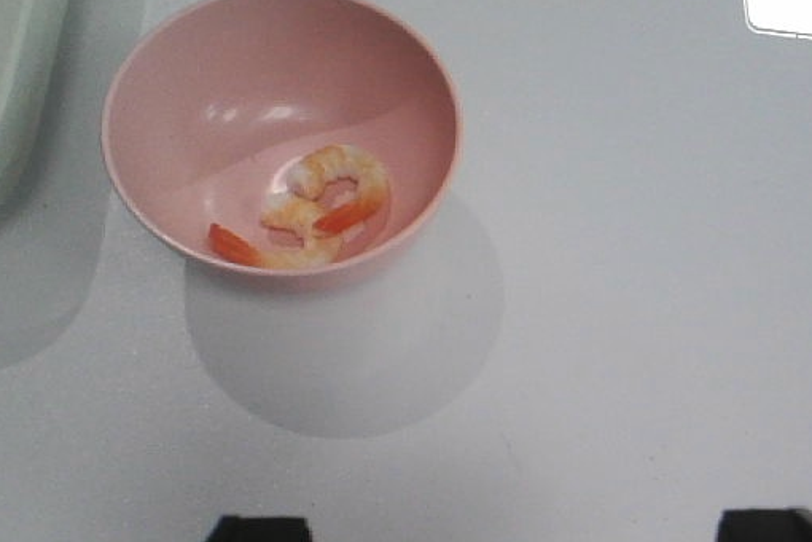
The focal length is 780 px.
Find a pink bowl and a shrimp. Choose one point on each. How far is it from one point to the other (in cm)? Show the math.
Pink bowl: pixel (250, 82), depth ≈ 34.3 cm
Shrimp: pixel (331, 163), depth ≈ 35.1 cm
Offset in the image plane ≈ 4.7 cm
Depth offset = 35.1 - 34.3 = 0.8 cm
Distance = √(offset in the image plane² + depth offset²) = √(4.7² + 0.8²) = 4.8 cm
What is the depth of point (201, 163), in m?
0.338
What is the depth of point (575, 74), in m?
0.405
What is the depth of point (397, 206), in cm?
34.3
